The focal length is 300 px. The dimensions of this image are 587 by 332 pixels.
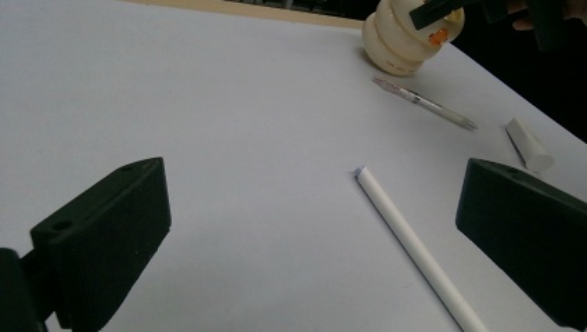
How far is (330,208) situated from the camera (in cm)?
22.3

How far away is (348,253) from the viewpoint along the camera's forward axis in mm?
200

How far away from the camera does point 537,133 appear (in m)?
0.45

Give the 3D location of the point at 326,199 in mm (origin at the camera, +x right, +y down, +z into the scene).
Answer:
(26, 26, 227)

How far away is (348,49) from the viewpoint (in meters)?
0.44

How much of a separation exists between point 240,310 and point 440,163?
25.1cm

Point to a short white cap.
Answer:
(529, 144)

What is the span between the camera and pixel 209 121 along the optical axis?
0.808 ft

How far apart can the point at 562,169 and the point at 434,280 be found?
33.6cm

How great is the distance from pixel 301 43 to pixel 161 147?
0.27m

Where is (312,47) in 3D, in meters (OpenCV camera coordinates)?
(0.027, -0.160, 0.405)

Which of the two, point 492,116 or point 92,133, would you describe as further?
point 492,116

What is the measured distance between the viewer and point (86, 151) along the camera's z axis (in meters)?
0.19

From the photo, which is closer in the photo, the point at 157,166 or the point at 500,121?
the point at 157,166

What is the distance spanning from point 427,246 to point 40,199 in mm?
250

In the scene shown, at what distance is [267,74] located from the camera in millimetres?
324

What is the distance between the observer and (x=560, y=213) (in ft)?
0.22

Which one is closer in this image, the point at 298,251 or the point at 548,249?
the point at 548,249
